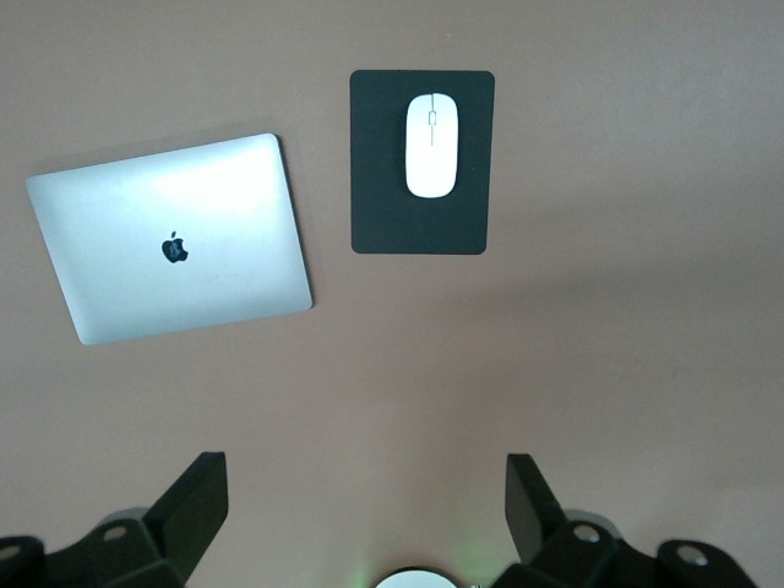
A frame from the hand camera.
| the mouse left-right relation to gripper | Right |
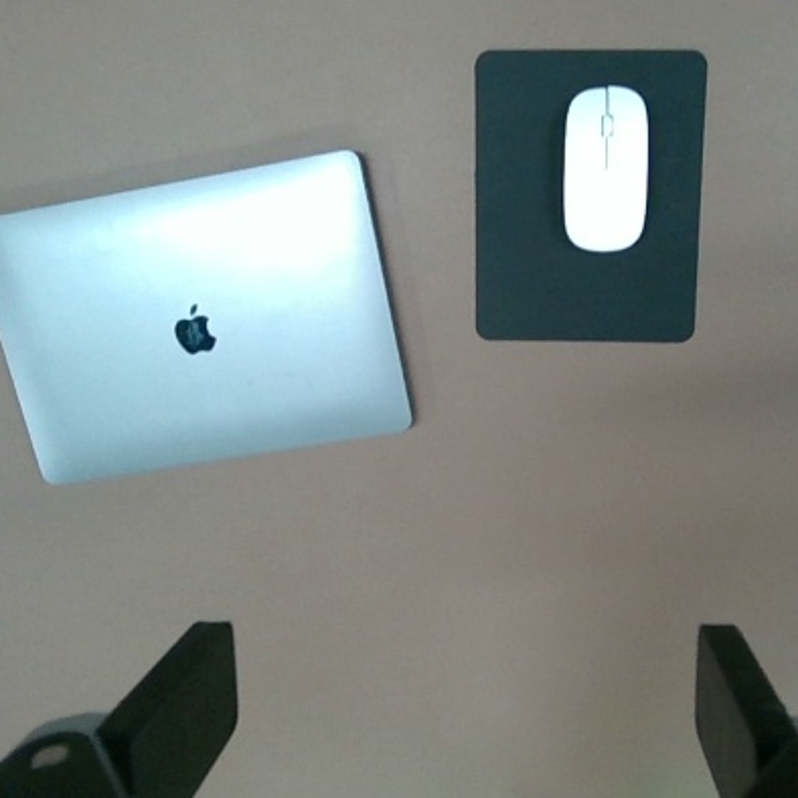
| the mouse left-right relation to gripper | Right |
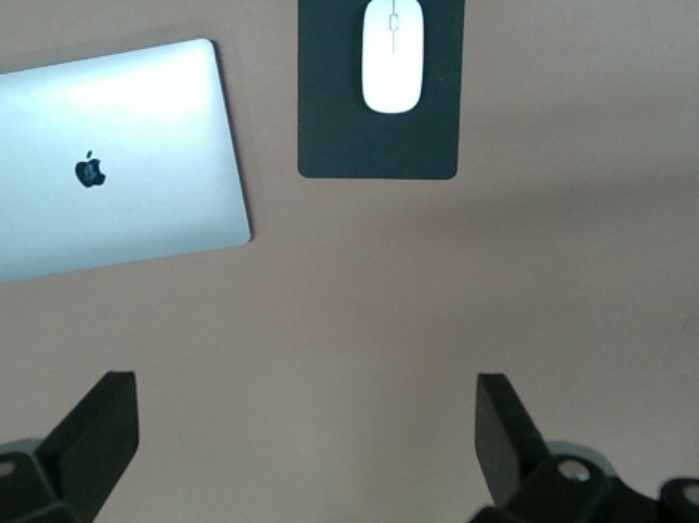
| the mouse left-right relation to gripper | Right |
